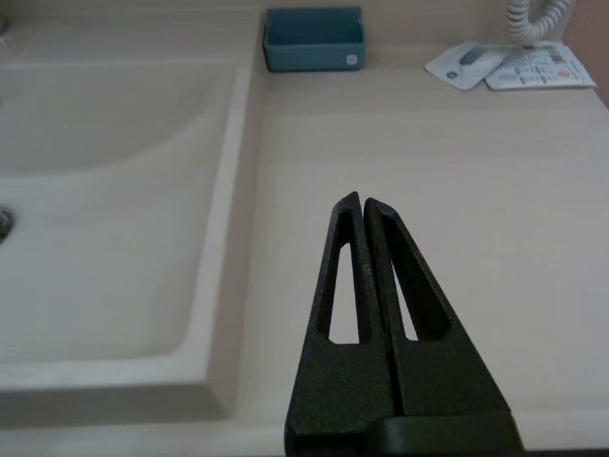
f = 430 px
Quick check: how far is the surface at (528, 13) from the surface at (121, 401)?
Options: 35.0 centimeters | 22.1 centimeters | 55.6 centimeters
55.6 centimeters
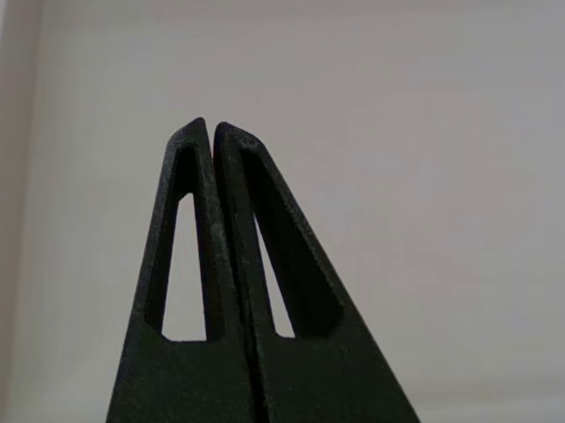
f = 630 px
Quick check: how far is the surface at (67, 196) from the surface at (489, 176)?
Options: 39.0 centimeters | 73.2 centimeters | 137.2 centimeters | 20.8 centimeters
20.8 centimeters
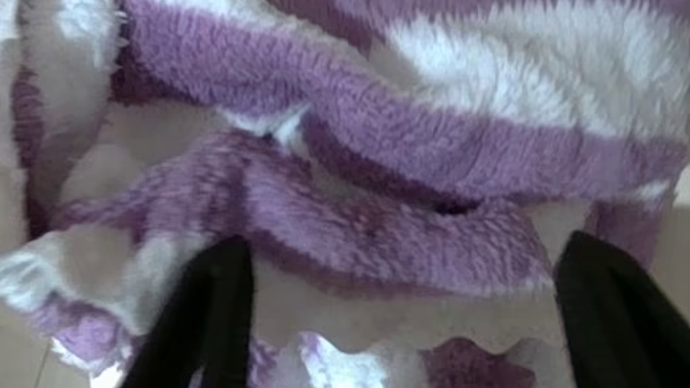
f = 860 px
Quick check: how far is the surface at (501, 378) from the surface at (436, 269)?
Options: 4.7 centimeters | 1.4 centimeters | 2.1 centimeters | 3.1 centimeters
3.1 centimeters
